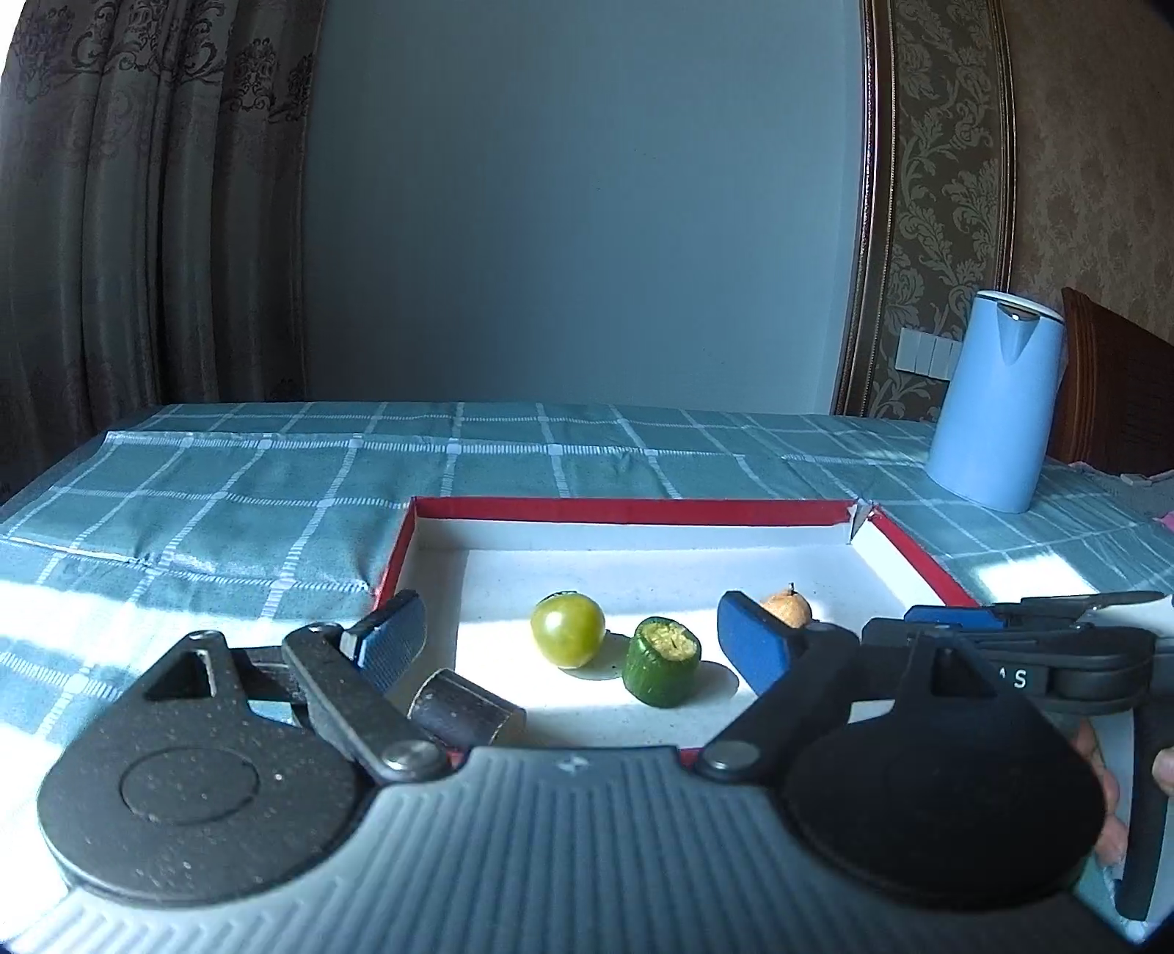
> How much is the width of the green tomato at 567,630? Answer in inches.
Around 1.4 in, I'd say.
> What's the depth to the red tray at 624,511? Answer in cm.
It's 34.2 cm away.
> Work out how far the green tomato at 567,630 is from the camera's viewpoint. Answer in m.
I'd estimate 0.234 m.
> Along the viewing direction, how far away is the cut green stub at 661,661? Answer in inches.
8.6 in, roughly.
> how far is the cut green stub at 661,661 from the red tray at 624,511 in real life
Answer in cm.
That's roughly 13.5 cm.
